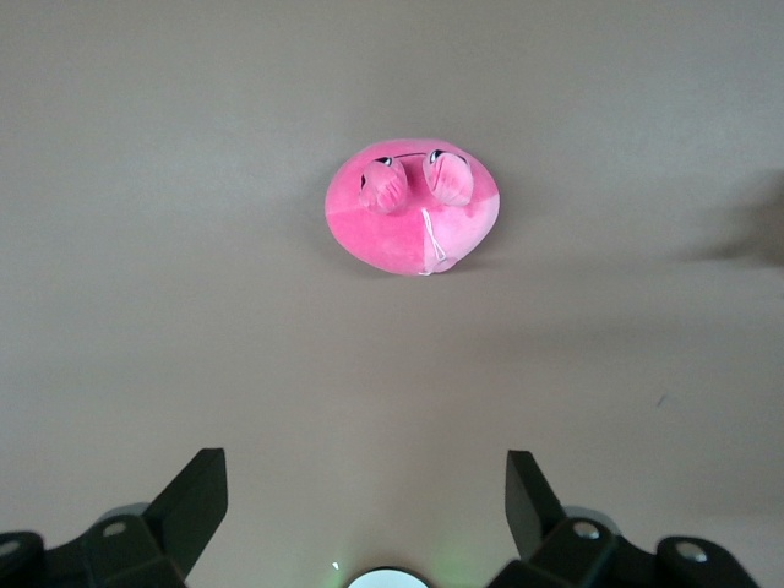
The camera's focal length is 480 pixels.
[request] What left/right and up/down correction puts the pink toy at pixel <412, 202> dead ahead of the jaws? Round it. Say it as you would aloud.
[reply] Three centimetres right / thirteen centimetres up
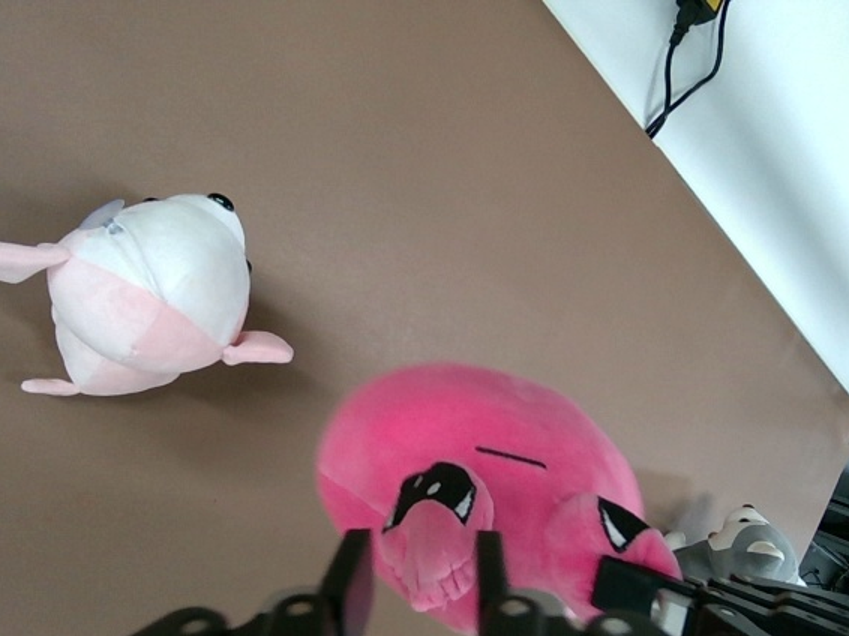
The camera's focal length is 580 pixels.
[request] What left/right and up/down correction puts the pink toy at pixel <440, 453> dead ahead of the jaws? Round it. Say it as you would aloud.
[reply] Zero centimetres right / one centimetre up
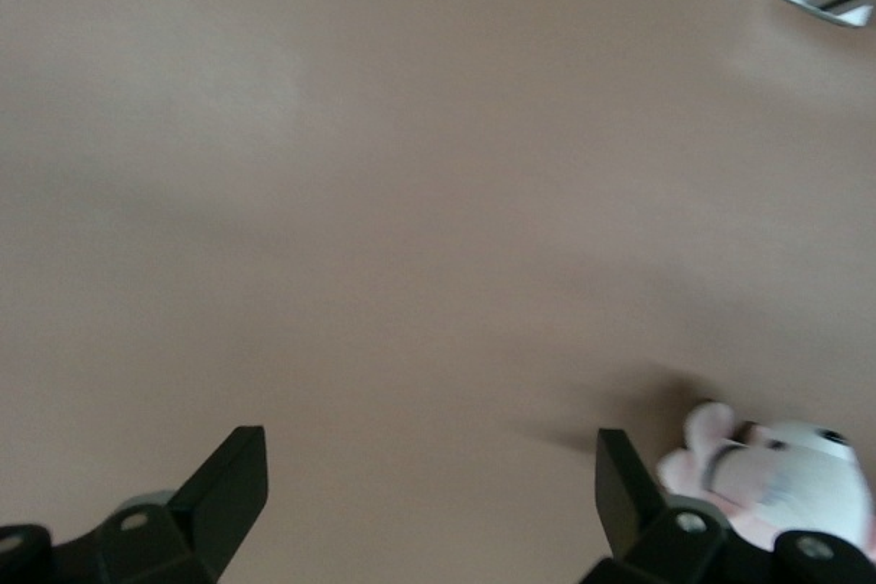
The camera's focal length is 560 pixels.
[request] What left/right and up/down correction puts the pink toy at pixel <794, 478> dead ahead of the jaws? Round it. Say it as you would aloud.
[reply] Twenty-four centimetres right / twelve centimetres down
